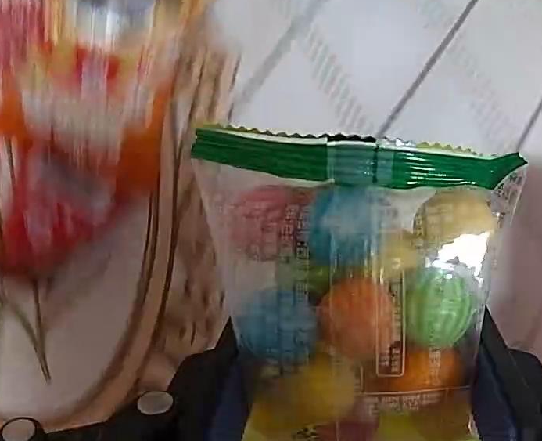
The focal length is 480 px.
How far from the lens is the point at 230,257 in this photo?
0.101m

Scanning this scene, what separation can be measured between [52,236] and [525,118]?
0.741 ft

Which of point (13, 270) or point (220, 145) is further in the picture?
point (13, 270)

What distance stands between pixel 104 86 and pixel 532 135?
0.201 meters

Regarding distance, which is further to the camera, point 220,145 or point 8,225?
point 8,225

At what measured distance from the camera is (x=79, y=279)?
0.198m

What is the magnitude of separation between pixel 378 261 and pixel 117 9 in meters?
0.170

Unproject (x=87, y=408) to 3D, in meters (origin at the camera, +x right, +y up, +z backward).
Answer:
(-0.086, -0.085, -0.198)

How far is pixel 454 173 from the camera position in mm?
90

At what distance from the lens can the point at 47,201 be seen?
7.74 inches

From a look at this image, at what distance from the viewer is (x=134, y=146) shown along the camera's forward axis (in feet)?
0.648

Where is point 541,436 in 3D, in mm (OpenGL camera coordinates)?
(45, -39, -69)

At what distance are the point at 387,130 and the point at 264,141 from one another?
114 mm

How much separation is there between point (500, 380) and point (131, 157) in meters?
0.164

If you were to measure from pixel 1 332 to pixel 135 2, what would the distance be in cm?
16.0

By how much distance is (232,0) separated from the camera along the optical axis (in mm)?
196

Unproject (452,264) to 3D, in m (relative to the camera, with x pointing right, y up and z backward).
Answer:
(0.035, -0.009, -0.090)

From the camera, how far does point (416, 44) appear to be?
200mm

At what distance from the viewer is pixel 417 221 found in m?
0.091

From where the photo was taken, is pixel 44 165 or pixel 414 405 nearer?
pixel 414 405

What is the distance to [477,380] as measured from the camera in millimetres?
94
